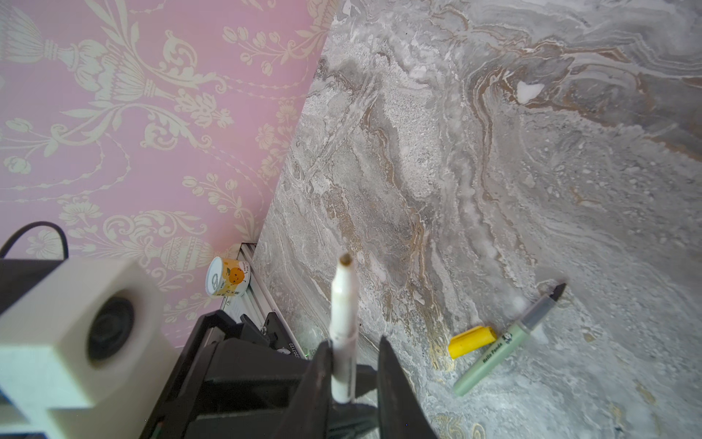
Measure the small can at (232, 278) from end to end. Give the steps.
Real size: about 9.1 cm
Edge pixels: (206, 275), (249, 281)
Size in the image = sqrt((249 - 206)^2 + (281 - 275)^2) = 43 px
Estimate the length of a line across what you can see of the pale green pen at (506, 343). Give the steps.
Real size: about 12.5 cm
Edge pixels: (455, 394), (566, 285)
Size in the image = sqrt((566 - 455)^2 + (394 - 285)^2) = 156 px
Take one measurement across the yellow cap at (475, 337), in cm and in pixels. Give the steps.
Real size: about 4.2 cm
Edge pixels: (448, 350), (493, 330)
Size in the image = sqrt((493 - 448)^2 + (350 - 330)^2) = 49 px
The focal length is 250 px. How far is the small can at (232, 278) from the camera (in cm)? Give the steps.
Depth = focal length * real size / size in the image = 250 * 9.1 / 43 = 52.9 cm
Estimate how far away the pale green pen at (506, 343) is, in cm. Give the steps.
Depth = focal length * real size / size in the image = 250 * 12.5 / 156 = 20.0 cm
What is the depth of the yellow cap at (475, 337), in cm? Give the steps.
Depth = focal length * real size / size in the image = 250 * 4.2 / 49 = 21.4 cm
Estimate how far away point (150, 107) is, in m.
0.41
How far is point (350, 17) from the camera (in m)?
0.42
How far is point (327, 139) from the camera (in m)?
0.41
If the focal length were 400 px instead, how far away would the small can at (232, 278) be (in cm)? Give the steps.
Depth = focal length * real size / size in the image = 400 * 9.1 / 43 = 84.7 cm
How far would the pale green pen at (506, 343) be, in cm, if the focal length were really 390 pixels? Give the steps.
Depth = focal length * real size / size in the image = 390 * 12.5 / 156 = 31.2 cm
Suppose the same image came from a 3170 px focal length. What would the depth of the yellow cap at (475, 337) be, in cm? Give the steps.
Depth = focal length * real size / size in the image = 3170 * 4.2 / 49 = 271.7 cm
